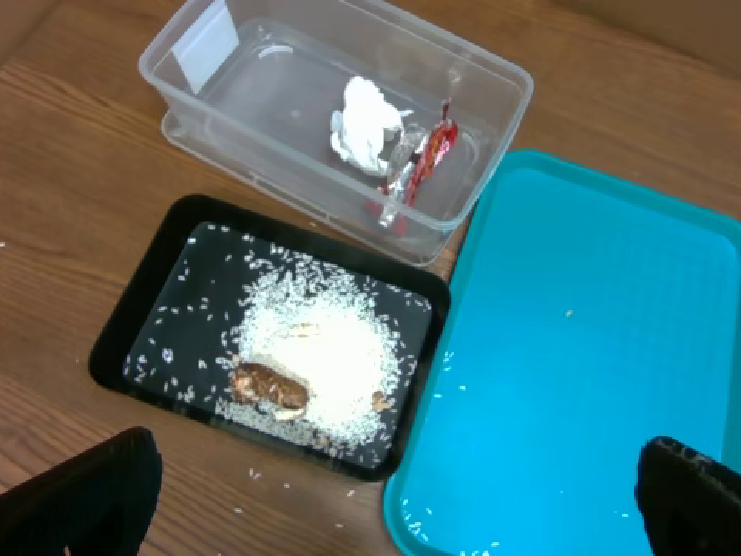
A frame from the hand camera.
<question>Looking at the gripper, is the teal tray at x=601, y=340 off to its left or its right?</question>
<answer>Should be right.</answer>
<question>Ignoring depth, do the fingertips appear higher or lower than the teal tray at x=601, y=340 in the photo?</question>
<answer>The fingertips are lower in the photo.</answer>
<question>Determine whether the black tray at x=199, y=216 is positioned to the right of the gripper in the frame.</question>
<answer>No.</answer>
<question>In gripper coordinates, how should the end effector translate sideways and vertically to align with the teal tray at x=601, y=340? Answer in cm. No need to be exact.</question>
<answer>The sideways and vertical offset from the gripper's axis to the teal tray at x=601, y=340 is 19 cm right and 19 cm down.</answer>
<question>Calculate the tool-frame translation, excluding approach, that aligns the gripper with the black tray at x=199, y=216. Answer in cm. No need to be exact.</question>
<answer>It's 19 cm left and 9 cm down in the gripper's frame.</answer>
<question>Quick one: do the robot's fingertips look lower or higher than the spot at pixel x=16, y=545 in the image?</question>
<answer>The robot's fingertips are higher in the image.</answer>
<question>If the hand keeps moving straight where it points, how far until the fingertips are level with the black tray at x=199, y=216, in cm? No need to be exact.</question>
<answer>Around 39 cm to go.</answer>
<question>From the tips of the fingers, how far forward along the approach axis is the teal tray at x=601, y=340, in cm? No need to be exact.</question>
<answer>Estimated 34 cm.</answer>
